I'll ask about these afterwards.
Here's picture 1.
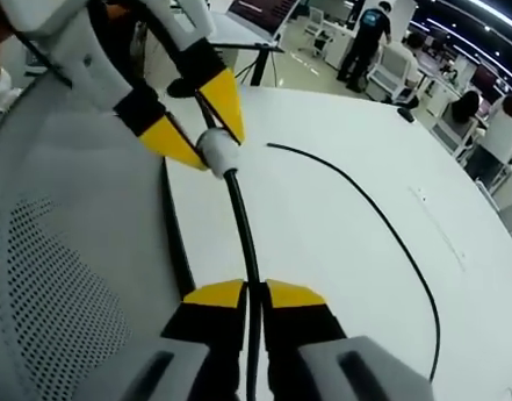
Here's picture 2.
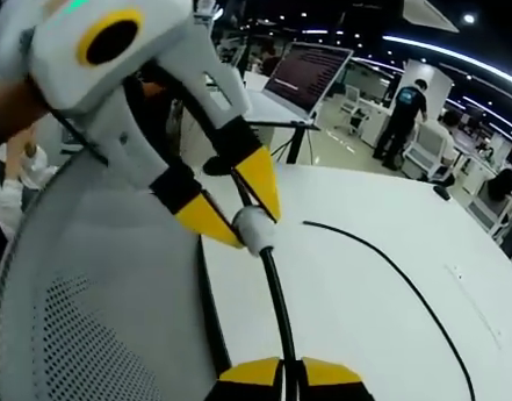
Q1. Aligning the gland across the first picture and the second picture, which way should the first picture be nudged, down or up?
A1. down

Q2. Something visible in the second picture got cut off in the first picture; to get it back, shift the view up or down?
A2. up

